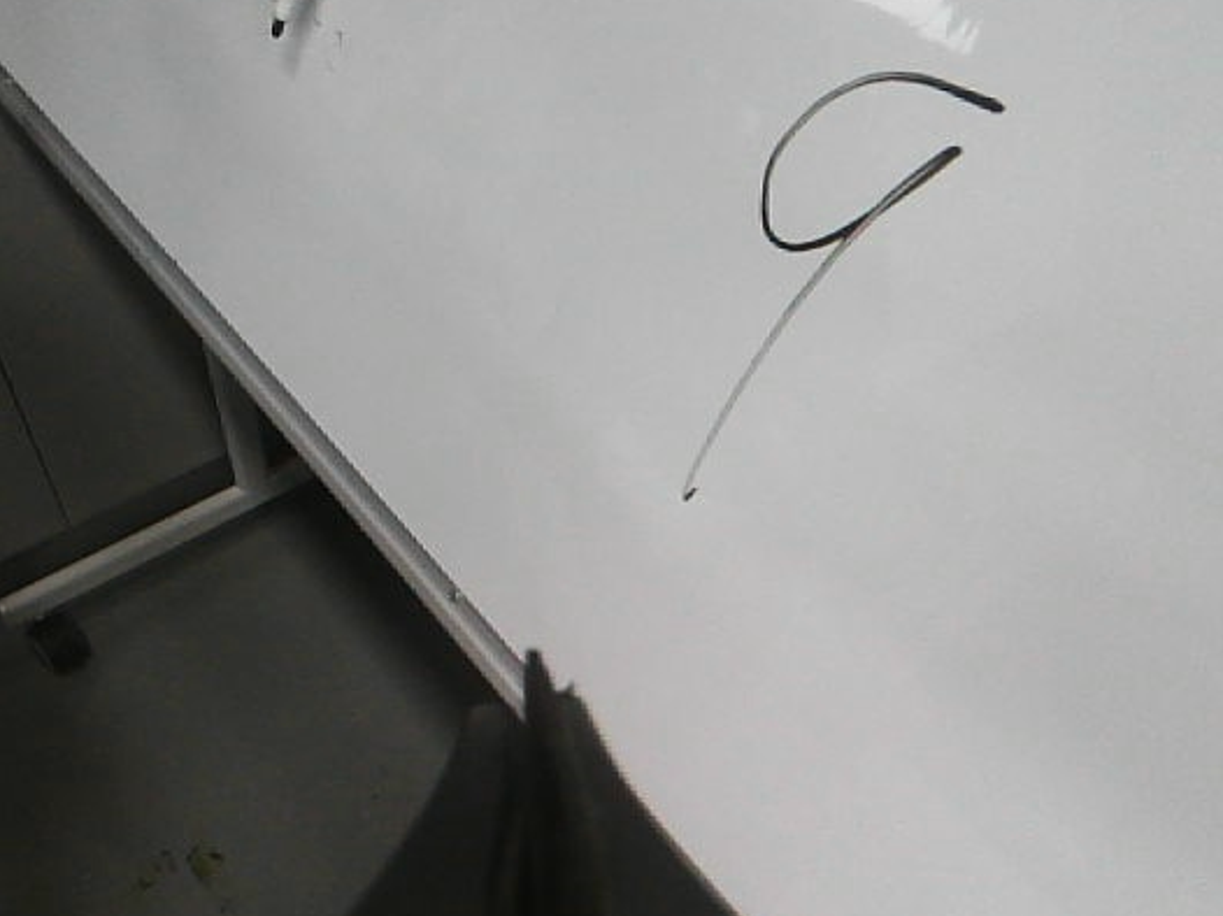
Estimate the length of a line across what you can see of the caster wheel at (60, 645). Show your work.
True span ≈ 6.8 cm
Opposite edges: (42, 618), (76, 668)
Span in pixels = √((76 - 42)² + (668 - 618)²) = 60 px
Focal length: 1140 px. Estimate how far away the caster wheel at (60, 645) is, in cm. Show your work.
Distance from the camera = focal length × true span / span in pixels = 1140 × 6.8 / 60 = 129.2 cm
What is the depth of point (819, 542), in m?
0.373
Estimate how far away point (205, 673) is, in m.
1.295
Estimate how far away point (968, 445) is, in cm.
33.7
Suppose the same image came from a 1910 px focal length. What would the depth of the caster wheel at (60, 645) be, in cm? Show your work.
Distance from the camera = focal length × true span / span in pixels = 1910 × 6.8 / 60 = 216.5 cm
